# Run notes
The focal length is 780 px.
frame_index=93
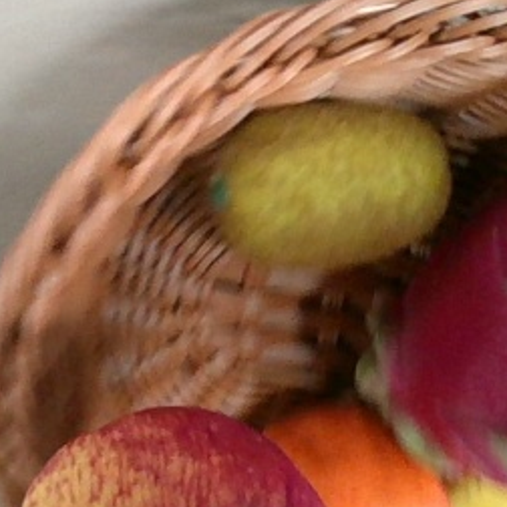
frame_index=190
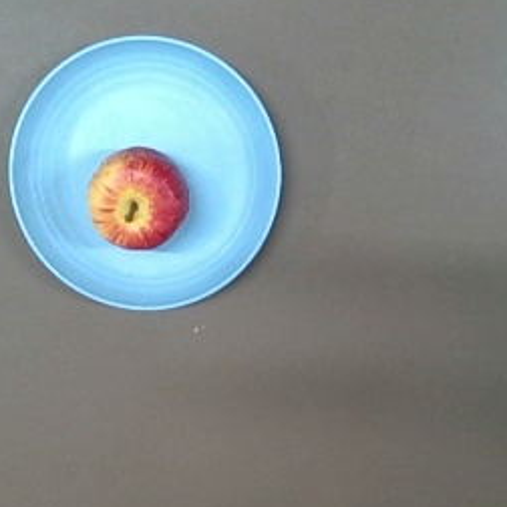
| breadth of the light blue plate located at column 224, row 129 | 20.2 centimetres. |
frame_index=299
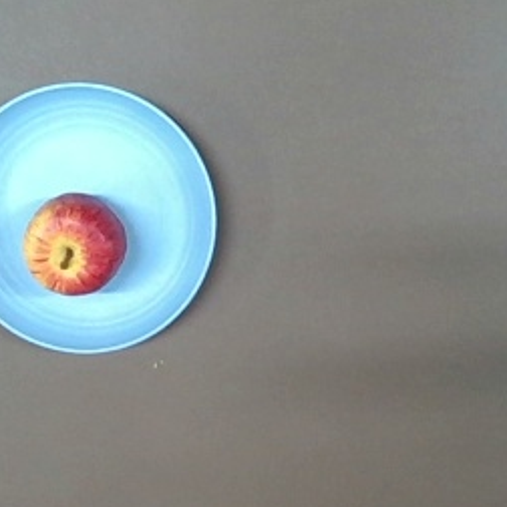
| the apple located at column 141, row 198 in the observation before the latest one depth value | 53.8 centimetres. |
